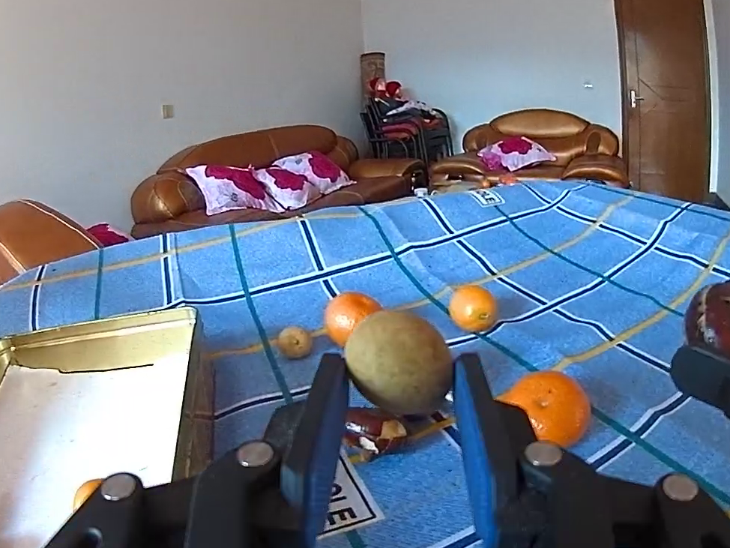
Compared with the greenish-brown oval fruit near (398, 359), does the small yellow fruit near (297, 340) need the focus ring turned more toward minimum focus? No
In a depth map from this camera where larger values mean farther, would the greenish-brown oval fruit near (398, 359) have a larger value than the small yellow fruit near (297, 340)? No
